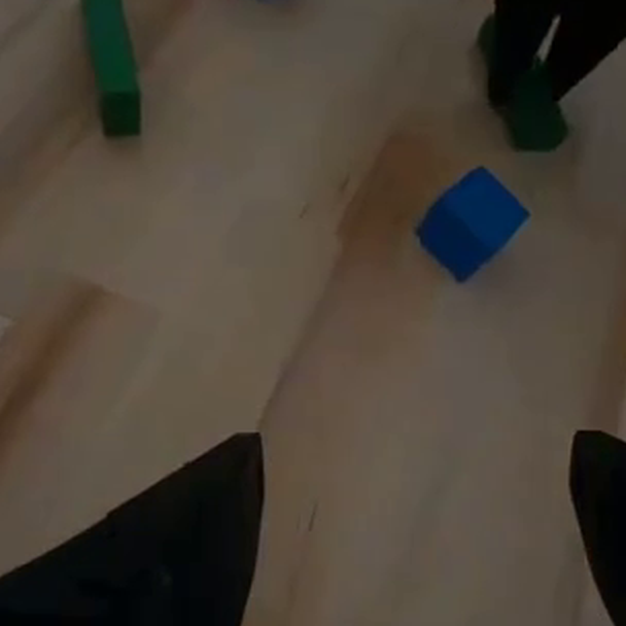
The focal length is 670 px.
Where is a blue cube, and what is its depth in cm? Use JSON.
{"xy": [472, 221], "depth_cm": 26.7}
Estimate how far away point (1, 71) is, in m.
0.265
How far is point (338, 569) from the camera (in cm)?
22.9
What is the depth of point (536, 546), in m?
0.251
